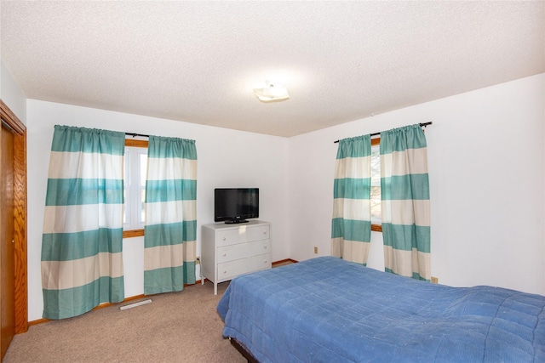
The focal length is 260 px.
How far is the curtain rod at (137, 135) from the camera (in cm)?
337.7
